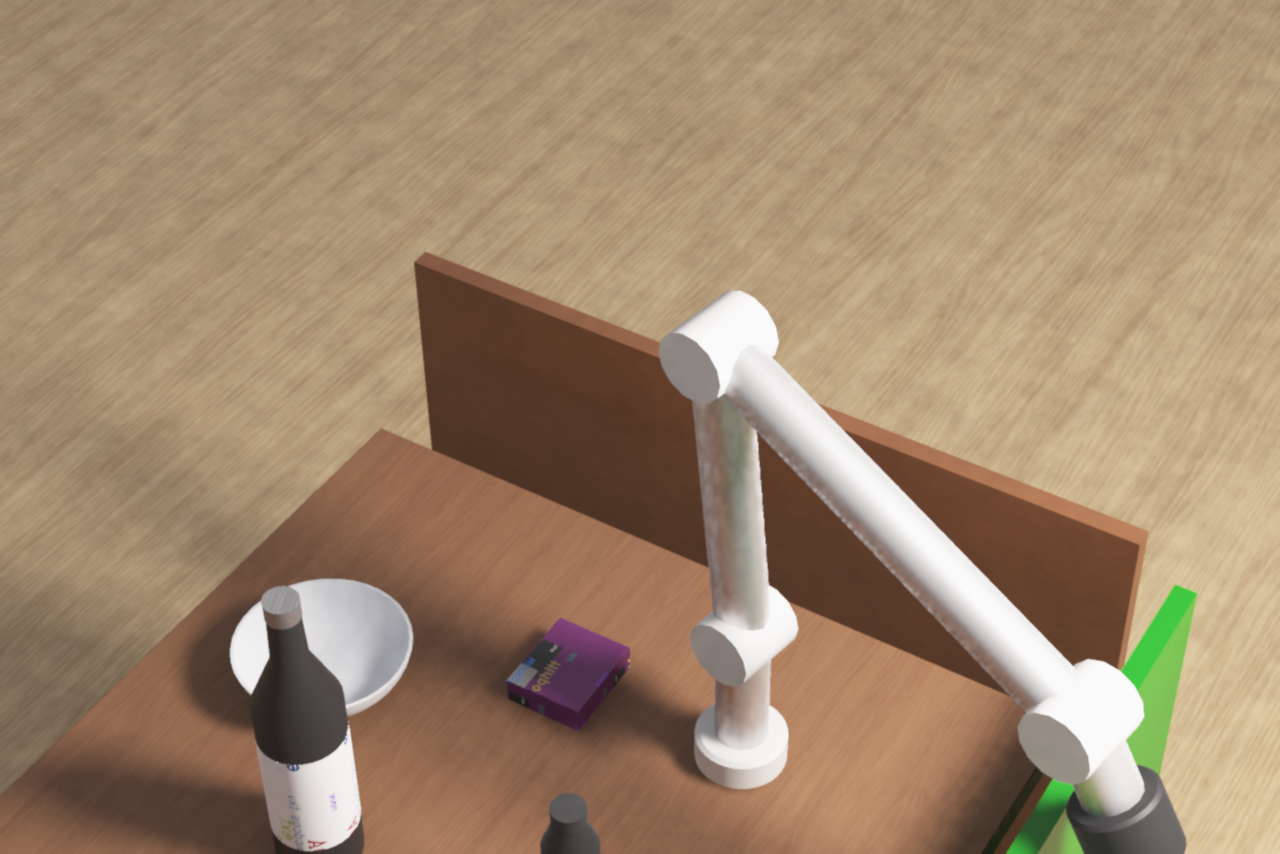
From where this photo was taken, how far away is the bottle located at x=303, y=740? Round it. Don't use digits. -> one hundred eighty-nine centimetres
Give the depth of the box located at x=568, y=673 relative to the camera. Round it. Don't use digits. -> two hundred fourteen centimetres
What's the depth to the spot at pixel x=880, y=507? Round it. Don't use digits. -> one hundred seventy-five centimetres
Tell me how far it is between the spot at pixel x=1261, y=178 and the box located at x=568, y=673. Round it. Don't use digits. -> two hundred four centimetres
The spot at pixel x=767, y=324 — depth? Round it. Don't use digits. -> one hundred eighty-one centimetres
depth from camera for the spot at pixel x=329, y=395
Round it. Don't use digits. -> three hundred forty-two centimetres
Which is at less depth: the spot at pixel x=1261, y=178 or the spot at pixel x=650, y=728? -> the spot at pixel x=650, y=728
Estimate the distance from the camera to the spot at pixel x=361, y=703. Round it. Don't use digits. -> two hundred nine centimetres
